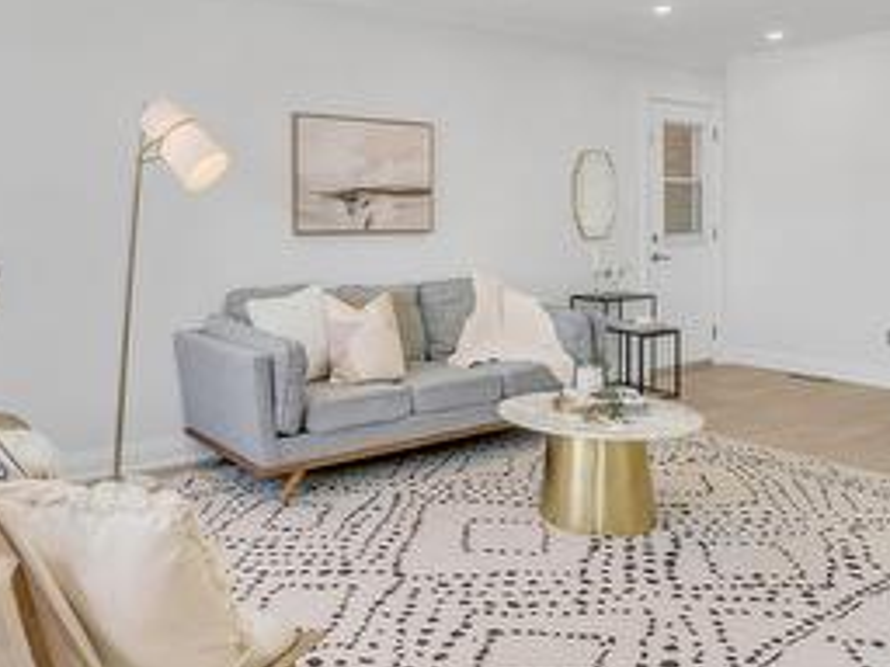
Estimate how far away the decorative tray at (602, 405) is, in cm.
340.8
